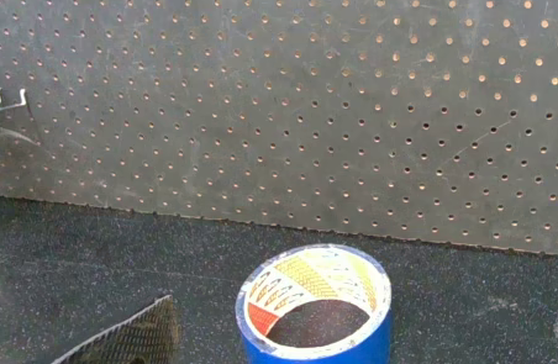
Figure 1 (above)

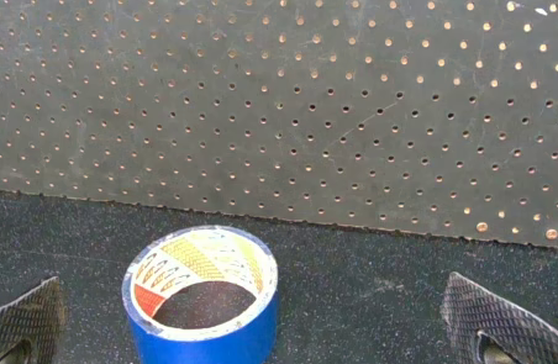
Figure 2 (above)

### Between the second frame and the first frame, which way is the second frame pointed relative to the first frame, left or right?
right

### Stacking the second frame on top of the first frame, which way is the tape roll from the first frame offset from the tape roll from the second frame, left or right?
right

